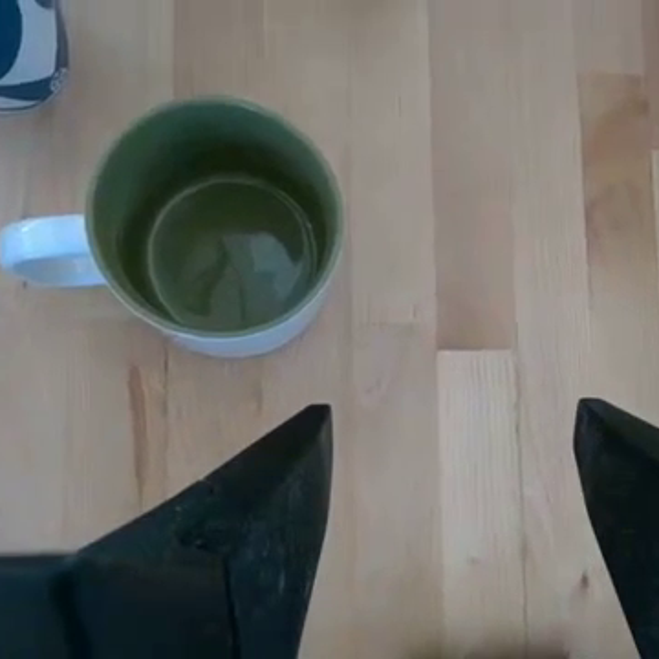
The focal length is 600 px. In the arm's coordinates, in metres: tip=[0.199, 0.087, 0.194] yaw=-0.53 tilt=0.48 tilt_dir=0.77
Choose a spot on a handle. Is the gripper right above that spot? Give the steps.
Handle: at (44, 253)
Spot straight below the gripper: (361, 407)
Error right in the image ~ -0.126 m
Error up in the image ~ 0.059 m
Image right, in the arm's axes = (cos(yaw), sin(yaw)) = (cos(-0.53), sin(-0.53)) = (0.863, -0.506)
Image up, in the arm's axes = (-sin(yaw), cos(yaw)) = (0.506, 0.863)
Move = error right * image right + error up * image up = -0.126 * (0.863, -0.506) + 0.059 * (0.506, 0.863) = (-0.079, 0.115) m
Target = tip + move = (0.199, 0.087) + (-0.079, 0.115) = (0.120, 0.202) m
Distance to move = sqrt((-0.079)**2 + 0.115**2) = 0.140 m
Lined up (within 0.02 m)? 0.140 >= 0.02, so no
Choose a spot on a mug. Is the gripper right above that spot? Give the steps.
Mug: at (207, 237)
Spot straight below the gripper: (361, 407)
Error right in the image ~ -0.081 m
Error up in the image ~ 0.087 m
Image right, in the arm's axes = (cos(yaw), sin(yaw)) = (cos(-0.53), sin(-0.53)) = (0.863, -0.506)
Image up, in the arm's axes = (-sin(yaw), cos(yaw)) = (0.506, 0.863)
Move = error right * image right + error up * image up = -0.081 * (0.863, -0.506) + 0.087 * (0.506, 0.863) = (-0.026, 0.116) m
Target = tip + move = (0.199, 0.087) + (-0.026, 0.116) = (0.173, 0.203) m
Distance to move = sqrt((-0.026)**2 + 0.116**2) = 0.119 m
Lined up (within 0.02 m)? 0.119 >= 0.02, so no
